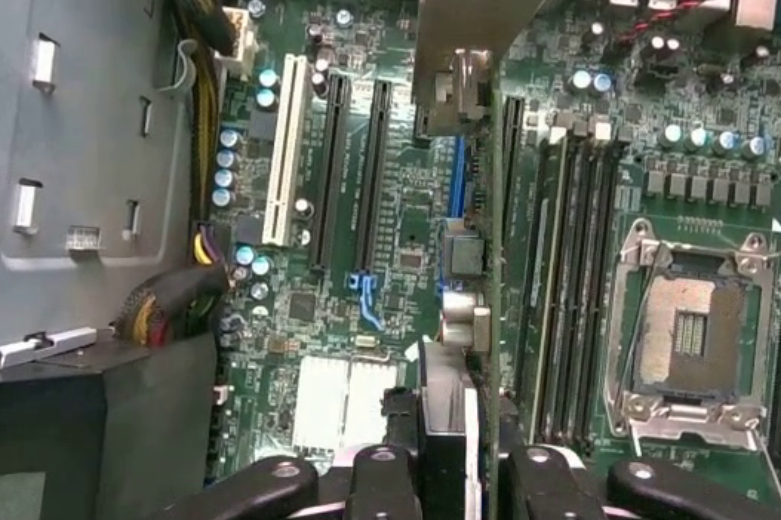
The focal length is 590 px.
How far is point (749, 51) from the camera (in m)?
0.272
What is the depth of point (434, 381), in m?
0.133
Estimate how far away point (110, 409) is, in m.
0.158
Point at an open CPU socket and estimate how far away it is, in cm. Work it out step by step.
Location: (692, 325)
Opposite edges: (682, 435), (695, 247)
Size in the image = sqrt((695 - 682)^2 + (435 - 247)^2) = 188 px
True size ≈ 8.6 cm
Depth = focal length * true size / size in the image = 590 * 8.6 / 188 = 27.0 cm
